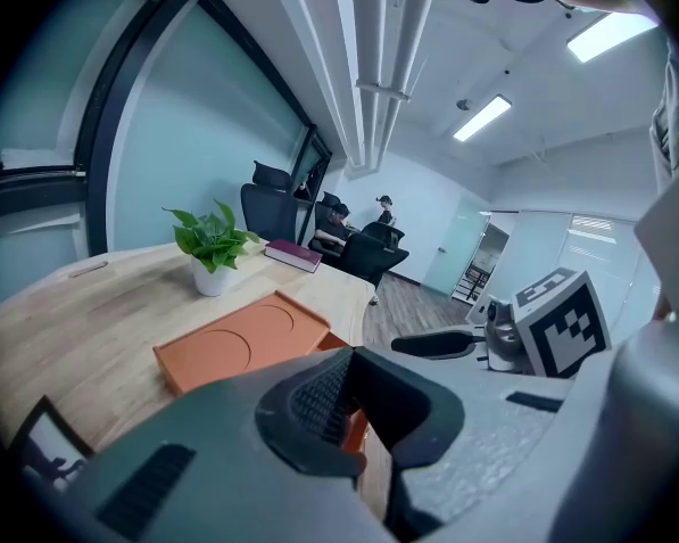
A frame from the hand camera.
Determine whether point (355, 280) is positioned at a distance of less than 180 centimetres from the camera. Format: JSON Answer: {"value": true}
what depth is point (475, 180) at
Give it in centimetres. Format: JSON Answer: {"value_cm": 282.4}
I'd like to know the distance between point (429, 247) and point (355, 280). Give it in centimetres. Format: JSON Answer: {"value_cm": 328.4}
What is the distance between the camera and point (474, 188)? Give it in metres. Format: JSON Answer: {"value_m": 2.883}
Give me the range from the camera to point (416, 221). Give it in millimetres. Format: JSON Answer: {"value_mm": 3306}
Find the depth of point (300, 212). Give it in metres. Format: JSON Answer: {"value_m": 2.553}
